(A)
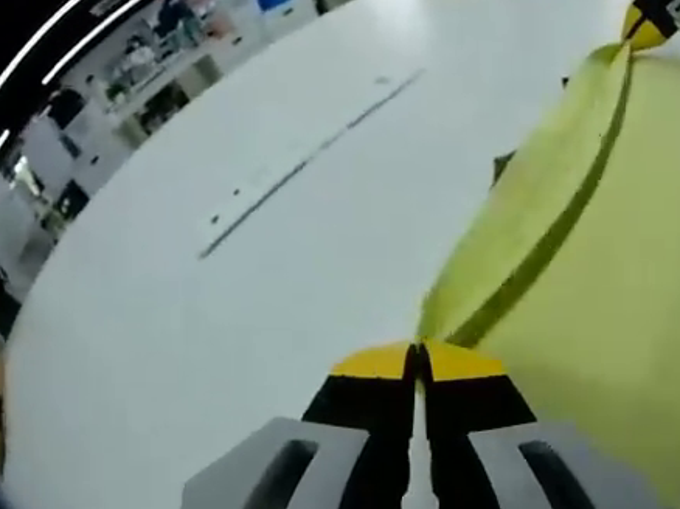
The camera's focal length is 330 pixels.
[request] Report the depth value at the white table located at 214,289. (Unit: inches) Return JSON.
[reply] {"answer_in": 9.4}
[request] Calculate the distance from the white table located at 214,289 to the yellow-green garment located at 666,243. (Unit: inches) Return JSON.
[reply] {"answer_in": 11.4}
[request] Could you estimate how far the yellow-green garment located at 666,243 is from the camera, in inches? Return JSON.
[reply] {"answer_in": 4.1}
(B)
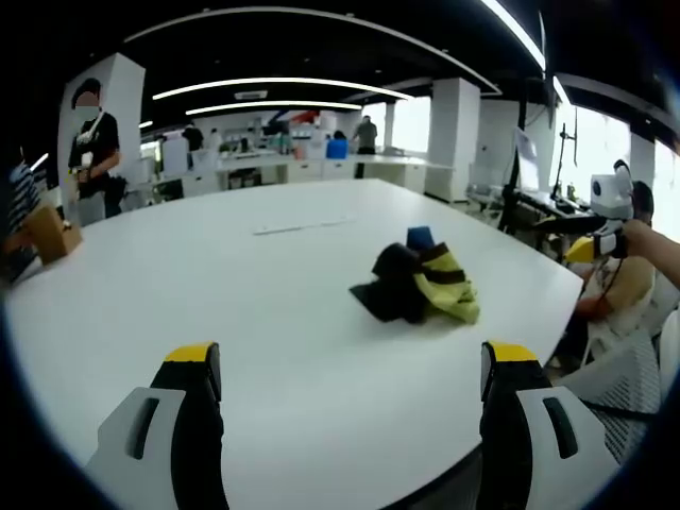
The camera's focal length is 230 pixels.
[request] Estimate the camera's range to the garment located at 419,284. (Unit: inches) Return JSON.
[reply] {"answer_in": 11.0}
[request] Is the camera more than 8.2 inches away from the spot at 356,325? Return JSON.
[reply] {"answer": true}
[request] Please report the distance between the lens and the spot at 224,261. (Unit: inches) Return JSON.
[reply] {"answer_in": 16.3}
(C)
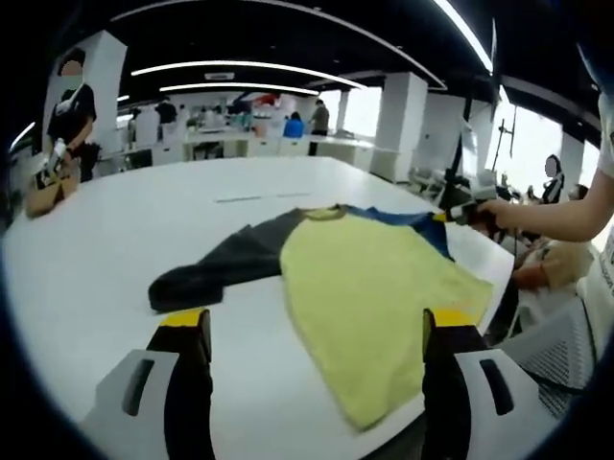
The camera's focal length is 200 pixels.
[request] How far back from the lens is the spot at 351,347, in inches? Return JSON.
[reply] {"answer_in": 7.7}
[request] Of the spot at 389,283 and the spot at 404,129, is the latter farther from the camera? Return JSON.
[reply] {"answer": true}
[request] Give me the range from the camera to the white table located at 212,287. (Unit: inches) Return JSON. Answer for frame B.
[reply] {"answer_in": 13.2}
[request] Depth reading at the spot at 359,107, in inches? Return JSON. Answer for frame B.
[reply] {"answer_in": 240.5}
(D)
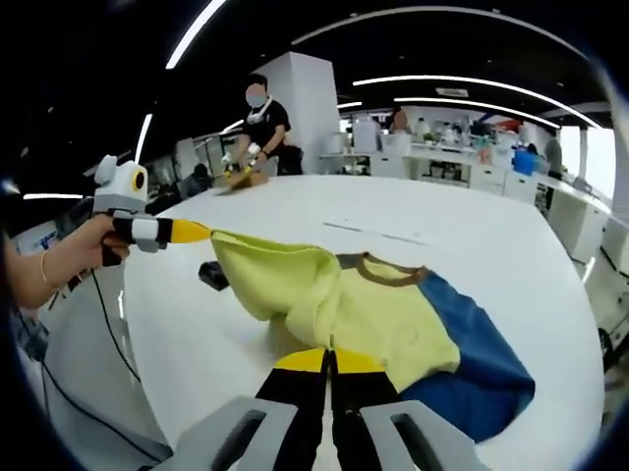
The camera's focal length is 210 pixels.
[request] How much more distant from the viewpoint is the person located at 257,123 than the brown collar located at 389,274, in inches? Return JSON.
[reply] {"answer_in": 39.7}
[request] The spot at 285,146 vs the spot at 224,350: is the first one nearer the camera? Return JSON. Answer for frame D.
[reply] {"answer": false}
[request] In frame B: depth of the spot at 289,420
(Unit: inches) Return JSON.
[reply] {"answer_in": 6.5}
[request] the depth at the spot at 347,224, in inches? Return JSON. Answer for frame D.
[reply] {"answer_in": 22.2}
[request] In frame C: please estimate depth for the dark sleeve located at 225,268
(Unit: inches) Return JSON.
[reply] {"answer_in": 10.4}
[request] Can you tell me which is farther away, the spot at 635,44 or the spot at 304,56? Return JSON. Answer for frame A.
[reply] {"answer": "spot at 304,56"}
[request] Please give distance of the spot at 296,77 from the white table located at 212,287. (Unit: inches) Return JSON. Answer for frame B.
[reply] {"answer_in": 221.2}
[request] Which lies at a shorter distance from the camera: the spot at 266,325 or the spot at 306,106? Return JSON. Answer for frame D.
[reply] {"answer": "spot at 266,325"}
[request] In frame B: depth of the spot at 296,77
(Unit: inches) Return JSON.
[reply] {"answer_in": 158.5}
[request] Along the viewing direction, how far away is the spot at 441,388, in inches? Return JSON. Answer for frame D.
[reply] {"answer_in": 6.6}
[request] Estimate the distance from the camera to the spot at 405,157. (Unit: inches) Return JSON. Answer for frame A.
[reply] {"answer_in": 9.1}
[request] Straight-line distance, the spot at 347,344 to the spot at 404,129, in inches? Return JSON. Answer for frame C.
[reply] {"answer_in": 181.1}
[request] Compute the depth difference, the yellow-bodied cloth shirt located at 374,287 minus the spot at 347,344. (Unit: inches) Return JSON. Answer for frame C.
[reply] {"answer_in": 3.4}
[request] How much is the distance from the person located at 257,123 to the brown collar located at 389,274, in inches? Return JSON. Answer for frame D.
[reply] {"answer_in": 63.2}
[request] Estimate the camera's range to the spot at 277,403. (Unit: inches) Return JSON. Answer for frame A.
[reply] {"answer_in": 6.5}
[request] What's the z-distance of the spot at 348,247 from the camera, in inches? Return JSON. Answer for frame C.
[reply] {"answer_in": 14.8}
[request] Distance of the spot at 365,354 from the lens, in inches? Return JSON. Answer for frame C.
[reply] {"answer_in": 7.4}
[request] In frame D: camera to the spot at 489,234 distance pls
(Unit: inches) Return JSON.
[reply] {"answer_in": 16.8}
